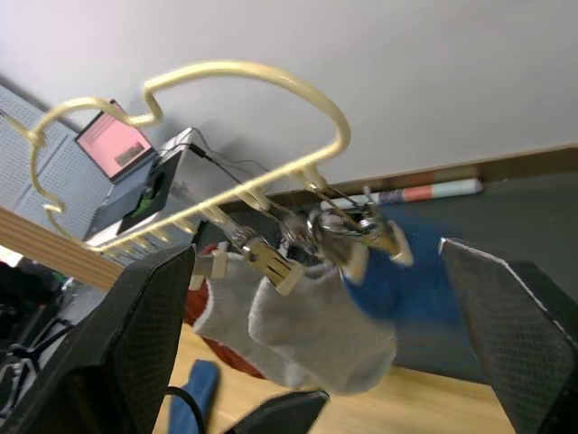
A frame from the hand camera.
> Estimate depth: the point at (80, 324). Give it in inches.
2.5
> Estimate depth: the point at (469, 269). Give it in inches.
3.5
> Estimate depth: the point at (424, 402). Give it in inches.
12.5
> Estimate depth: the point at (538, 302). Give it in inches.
2.6
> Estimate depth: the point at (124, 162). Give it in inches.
53.5
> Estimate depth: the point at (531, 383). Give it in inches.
2.7
